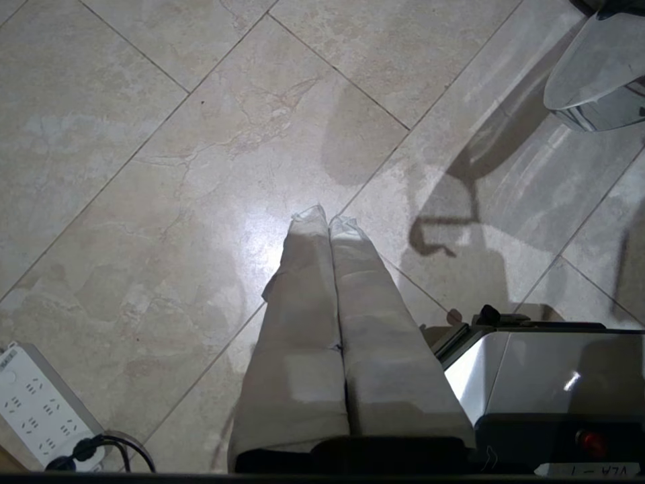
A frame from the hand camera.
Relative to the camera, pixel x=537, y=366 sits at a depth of 50.3 centimetres.
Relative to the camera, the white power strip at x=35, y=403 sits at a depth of 66.1 centimetres.
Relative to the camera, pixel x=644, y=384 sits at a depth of 51.5 centimetres.
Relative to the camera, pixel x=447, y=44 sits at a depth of 80.6 centimetres.
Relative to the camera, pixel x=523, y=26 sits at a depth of 82.4 centimetres.
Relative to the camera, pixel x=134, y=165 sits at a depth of 72.8 centimetres.
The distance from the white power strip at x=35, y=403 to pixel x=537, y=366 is 73.3 centimetres.
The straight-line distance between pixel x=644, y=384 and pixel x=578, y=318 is 27.7 centimetres.
